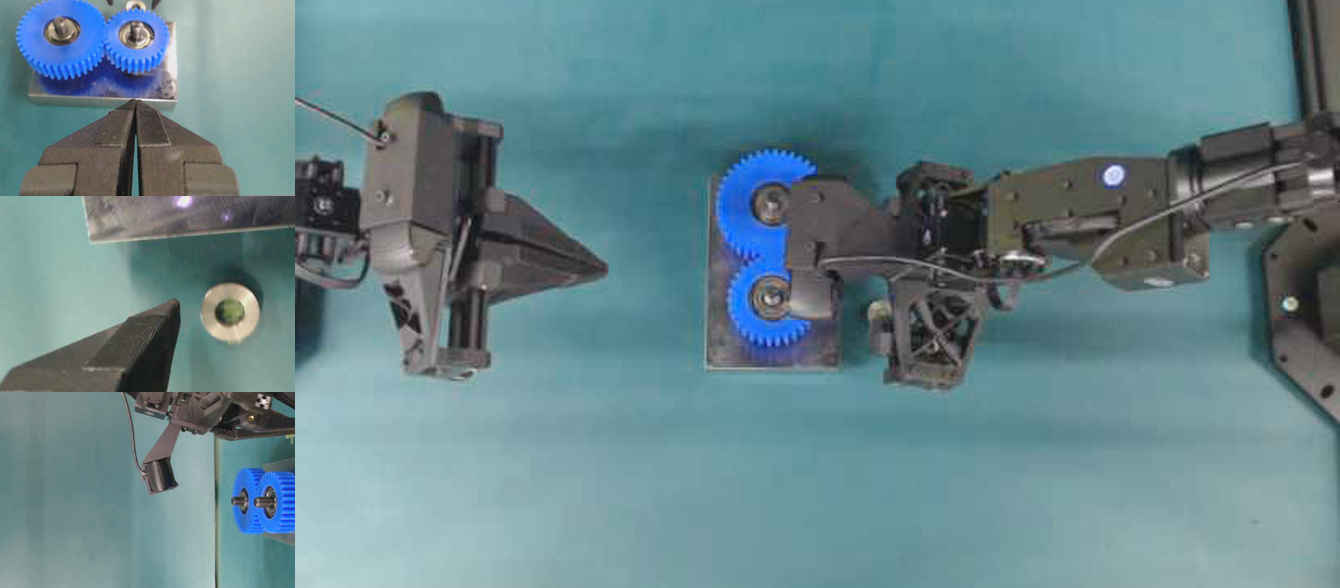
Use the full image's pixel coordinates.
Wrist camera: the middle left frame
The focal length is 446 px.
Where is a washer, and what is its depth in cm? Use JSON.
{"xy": [230, 311], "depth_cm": 18.3}
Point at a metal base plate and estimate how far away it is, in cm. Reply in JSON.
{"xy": [272, 196], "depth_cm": 14.8}
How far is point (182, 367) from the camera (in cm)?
19.2
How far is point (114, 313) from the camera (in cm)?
18.7
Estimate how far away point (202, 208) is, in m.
0.150
